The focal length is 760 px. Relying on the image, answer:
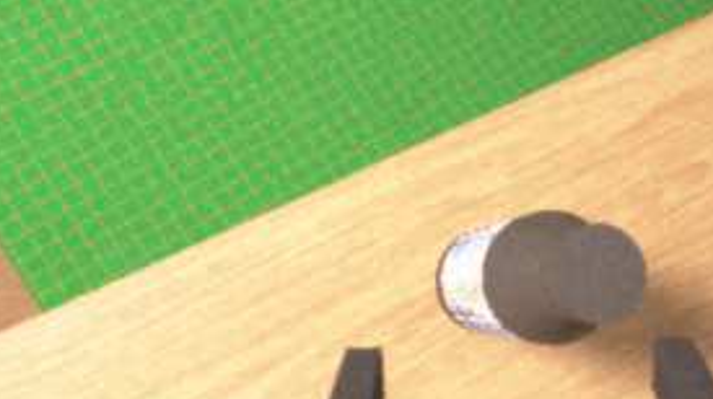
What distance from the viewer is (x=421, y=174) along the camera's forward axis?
1.145 ft

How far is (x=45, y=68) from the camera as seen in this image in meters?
0.338

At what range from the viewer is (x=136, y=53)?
0.342m

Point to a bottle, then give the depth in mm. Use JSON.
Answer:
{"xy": [540, 278], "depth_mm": 231}

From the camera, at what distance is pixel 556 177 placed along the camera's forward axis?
0.356 m

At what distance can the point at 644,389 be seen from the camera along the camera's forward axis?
348 millimetres

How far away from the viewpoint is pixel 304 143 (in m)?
0.345

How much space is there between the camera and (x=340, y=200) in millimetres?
344
